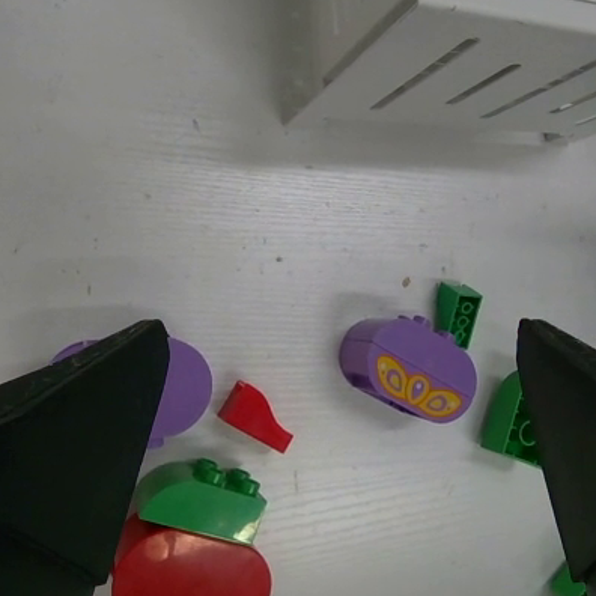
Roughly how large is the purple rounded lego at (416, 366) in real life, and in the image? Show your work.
True span ≈ 6.8 cm
Edges: (347, 331), (472, 394)
Apparent span = sqrt((472 - 347)^2 + (394 - 331)^2) = 140 px
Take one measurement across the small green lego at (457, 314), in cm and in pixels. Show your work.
True span ≈ 2.2 cm
Edges: (437, 309), (476, 320)
Apparent span = sqrt((476 - 437)^2 + (320 - 309)^2) = 41 px
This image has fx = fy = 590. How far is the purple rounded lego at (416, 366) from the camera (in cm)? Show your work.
Distance = focal length * true span / apparent span = 590 * 6.8 / 140 = 28.7 cm
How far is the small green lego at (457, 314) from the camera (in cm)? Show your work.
Distance = focal length * true span / apparent span = 590 * 2.2 / 41 = 31.7 cm
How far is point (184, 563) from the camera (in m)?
0.227
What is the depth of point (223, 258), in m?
0.273
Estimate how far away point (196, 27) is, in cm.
27.4
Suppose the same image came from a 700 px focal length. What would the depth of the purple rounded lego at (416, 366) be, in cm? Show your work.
Distance = focal length * true span / apparent span = 700 * 6.8 / 140 = 34.0 cm
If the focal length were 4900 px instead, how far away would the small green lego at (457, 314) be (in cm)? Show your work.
Distance = focal length * true span / apparent span = 4900 * 2.2 / 41 = 262.9 cm
